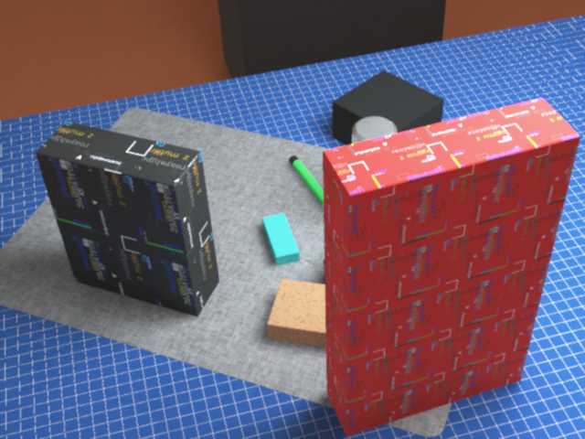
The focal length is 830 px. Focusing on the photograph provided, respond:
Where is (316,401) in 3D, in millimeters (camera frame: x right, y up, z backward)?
(25, -189, -867)

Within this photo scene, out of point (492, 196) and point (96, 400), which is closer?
point (492, 196)

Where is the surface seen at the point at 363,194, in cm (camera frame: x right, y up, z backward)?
(5.3, 1.9, -62.0)

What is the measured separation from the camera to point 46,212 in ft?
3.607

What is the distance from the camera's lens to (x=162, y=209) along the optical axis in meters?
0.853

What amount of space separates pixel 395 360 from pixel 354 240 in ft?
0.582

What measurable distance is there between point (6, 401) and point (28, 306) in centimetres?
13.1

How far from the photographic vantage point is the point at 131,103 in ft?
4.188

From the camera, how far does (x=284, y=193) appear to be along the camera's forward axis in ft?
3.639

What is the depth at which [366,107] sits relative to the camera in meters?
1.137

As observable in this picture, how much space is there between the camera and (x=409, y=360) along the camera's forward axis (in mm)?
783

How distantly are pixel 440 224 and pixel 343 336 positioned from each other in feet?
0.471

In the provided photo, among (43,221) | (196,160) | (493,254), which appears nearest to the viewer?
(493,254)

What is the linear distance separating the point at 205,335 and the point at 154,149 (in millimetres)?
220

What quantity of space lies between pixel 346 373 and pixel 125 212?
0.961 feet

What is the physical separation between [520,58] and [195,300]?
70.4cm

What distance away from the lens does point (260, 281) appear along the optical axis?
0.995 m

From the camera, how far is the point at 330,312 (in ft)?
2.519

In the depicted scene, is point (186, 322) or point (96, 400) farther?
point (186, 322)

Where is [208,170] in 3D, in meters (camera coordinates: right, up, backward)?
(-0.115, 0.067, -1.150)

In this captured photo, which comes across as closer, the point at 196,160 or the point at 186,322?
the point at 196,160

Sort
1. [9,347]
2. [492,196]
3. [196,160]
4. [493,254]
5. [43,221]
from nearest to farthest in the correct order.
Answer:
[492,196], [493,254], [196,160], [9,347], [43,221]

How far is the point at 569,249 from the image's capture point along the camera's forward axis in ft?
3.329
